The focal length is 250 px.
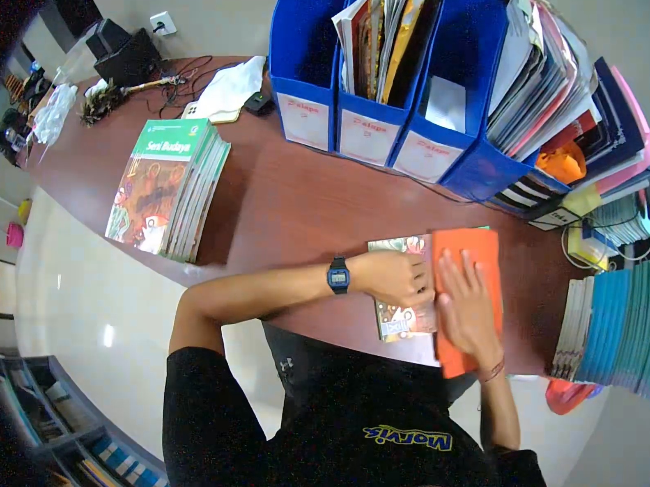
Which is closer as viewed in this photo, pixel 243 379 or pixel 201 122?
pixel 201 122

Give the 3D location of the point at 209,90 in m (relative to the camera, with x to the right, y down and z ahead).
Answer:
(-0.312, -0.389, 0.516)

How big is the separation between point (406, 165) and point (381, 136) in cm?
8.7

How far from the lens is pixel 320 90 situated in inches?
12.28

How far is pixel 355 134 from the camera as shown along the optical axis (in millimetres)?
387

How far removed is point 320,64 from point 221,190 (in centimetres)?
29.8

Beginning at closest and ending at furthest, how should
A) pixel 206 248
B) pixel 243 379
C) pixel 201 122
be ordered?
pixel 201 122, pixel 206 248, pixel 243 379

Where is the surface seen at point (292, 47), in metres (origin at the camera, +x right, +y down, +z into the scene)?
(-0.056, -0.277, 0.278)

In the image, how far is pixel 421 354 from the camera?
0.395 metres

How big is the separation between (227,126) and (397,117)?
381mm

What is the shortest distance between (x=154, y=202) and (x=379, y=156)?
404mm

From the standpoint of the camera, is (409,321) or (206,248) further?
(206,248)

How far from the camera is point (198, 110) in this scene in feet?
1.661

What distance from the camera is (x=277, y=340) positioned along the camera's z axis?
1.970ft

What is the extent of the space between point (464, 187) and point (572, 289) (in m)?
0.401

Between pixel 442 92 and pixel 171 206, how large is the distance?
487mm

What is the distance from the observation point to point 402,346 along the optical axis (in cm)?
39.5

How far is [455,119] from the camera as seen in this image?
323 millimetres

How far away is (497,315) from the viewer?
0.376 m

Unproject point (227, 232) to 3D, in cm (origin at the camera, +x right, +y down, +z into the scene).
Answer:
(-18.1, -1.9, 44.7)

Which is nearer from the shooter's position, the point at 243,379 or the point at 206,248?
the point at 206,248

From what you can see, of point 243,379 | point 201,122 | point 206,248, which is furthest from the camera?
point 243,379

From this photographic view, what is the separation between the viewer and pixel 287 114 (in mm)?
388
